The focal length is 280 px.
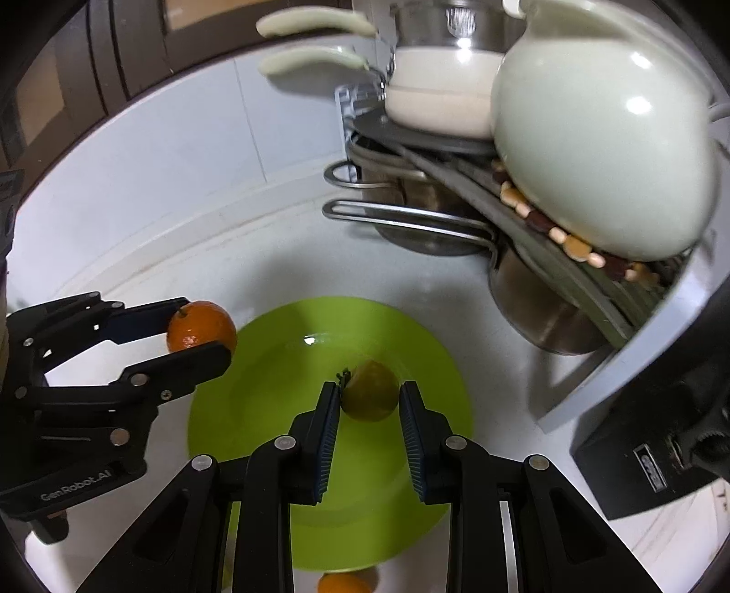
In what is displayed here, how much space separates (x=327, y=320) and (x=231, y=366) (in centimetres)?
9.5

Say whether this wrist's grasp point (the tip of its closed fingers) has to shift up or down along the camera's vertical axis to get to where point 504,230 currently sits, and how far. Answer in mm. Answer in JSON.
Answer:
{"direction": "up", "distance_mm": 85}

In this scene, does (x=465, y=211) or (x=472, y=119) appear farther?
(x=465, y=211)

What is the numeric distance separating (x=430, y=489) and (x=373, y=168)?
0.26 metres

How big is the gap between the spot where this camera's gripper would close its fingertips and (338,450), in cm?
8.8

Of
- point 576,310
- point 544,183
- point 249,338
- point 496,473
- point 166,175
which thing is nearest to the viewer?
point 496,473

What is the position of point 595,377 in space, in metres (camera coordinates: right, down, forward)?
(0.115, 0.033, 0.106)

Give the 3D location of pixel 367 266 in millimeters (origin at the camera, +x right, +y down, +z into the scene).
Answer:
(-1, -52, 305)

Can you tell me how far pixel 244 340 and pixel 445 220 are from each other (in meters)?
0.21

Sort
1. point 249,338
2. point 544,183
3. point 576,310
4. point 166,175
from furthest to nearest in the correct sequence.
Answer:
1. point 166,175
2. point 249,338
3. point 576,310
4. point 544,183

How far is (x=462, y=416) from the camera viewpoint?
0.590ft

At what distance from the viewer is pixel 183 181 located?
30.4 cm

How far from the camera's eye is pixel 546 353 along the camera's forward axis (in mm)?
222

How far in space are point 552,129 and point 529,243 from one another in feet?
0.21

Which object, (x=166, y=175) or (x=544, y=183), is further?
(x=166, y=175)

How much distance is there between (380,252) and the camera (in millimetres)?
317

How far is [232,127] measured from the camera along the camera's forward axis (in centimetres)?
28.2

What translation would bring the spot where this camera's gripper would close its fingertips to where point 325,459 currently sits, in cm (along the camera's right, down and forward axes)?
(-1.5, 1.1, -4.7)

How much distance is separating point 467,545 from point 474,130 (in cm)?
25.4

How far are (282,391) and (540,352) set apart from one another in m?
0.23

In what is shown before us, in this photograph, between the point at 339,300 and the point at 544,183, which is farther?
the point at 339,300

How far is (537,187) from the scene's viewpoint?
0.12m

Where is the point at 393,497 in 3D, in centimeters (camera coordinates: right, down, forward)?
(1.6, 12.3, 15.8)

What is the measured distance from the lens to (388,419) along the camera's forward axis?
197mm

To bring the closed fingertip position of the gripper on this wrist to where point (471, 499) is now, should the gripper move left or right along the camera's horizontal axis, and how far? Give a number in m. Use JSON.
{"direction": "right", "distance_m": 0.023}

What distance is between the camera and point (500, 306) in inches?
9.87

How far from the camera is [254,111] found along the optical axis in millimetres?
278
